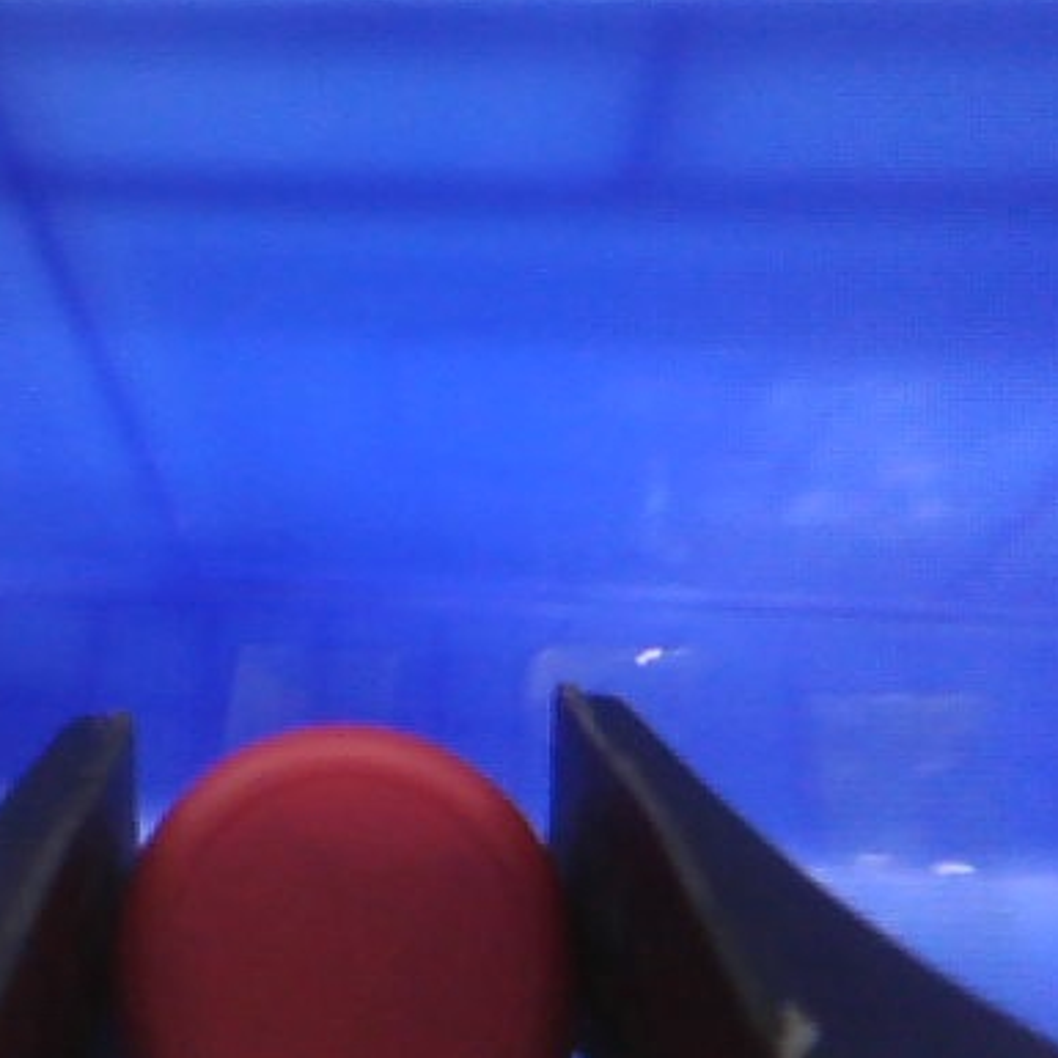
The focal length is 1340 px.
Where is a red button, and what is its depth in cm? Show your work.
Position in the image: (347, 952)
Edge pixels: (125, 928), (564, 928)
Apparent size = 564 − 125 = 439 px
Physical size ≈ 3.3 cm
Depth = focal length × physical size ÷ apparent size = 1340 × 3.3 ÷ 439 = 10.1 cm
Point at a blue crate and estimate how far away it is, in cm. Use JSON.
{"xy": [237, 317], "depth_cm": 16.1}
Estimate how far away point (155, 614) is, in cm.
24.6
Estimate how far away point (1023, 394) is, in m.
0.16
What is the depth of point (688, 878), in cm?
8.4
